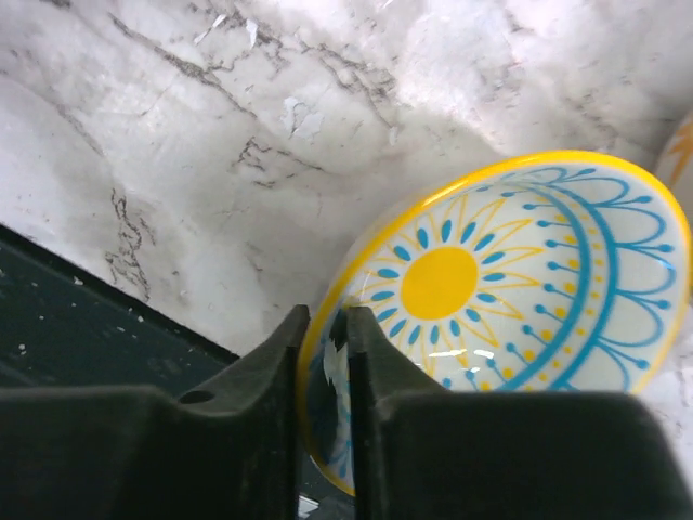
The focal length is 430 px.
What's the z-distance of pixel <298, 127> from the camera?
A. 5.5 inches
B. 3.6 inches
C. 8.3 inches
A

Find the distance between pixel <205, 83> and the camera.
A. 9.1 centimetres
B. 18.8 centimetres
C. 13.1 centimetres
C

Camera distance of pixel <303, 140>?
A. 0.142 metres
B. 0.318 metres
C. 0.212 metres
A

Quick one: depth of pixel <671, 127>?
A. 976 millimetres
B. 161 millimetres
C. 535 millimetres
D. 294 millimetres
B

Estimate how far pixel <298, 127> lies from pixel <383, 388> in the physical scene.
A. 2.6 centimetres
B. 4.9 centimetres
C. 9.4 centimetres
C

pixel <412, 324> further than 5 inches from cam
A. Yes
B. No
A

